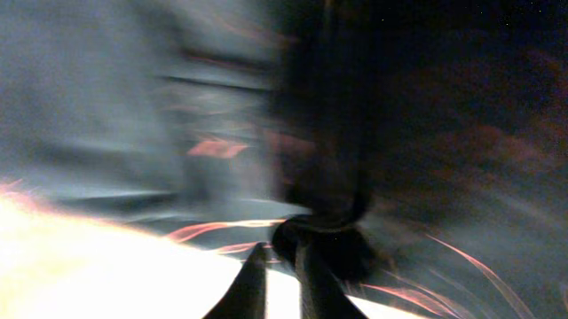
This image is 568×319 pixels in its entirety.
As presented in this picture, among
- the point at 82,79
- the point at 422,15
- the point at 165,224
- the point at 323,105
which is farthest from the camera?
the point at 165,224

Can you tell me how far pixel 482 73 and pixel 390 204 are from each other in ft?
0.182

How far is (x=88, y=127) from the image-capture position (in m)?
0.141

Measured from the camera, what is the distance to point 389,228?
12.0 cm

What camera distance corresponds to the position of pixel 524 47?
0.082 metres

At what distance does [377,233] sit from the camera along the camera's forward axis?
122 mm

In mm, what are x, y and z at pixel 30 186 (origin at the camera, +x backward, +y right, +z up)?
(-171, -150, -17)

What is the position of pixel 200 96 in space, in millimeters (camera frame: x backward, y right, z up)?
(-118, -33, 25)

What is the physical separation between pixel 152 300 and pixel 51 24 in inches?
6.84

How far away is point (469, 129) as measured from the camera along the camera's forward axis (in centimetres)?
9.5

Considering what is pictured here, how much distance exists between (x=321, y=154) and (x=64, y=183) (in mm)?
148

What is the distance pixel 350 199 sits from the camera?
0.118 meters

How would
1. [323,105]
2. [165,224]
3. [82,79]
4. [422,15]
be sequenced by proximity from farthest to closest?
[165,224] > [82,79] > [323,105] > [422,15]

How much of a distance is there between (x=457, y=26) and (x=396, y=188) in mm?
58

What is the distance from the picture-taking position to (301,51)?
0.326ft

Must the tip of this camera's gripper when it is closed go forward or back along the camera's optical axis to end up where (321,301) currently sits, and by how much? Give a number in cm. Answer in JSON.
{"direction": "back", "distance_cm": 3.5}

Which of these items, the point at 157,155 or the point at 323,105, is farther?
the point at 157,155

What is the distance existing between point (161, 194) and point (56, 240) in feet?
0.369

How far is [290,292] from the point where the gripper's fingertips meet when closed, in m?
0.068

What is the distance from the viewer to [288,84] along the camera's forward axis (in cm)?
10.6

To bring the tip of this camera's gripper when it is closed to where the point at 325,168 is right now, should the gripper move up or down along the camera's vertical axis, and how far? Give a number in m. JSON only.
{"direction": "up", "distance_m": 0.031}

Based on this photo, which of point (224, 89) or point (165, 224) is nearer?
point (224, 89)

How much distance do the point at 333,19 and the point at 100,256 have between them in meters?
0.201

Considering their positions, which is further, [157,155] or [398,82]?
[157,155]

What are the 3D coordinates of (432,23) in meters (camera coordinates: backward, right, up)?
(-0.085, 0.045, 0.040)

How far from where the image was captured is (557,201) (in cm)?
9.6

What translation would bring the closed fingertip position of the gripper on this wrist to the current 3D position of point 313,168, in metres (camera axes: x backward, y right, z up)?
(-0.022, 0.013, 0.031)
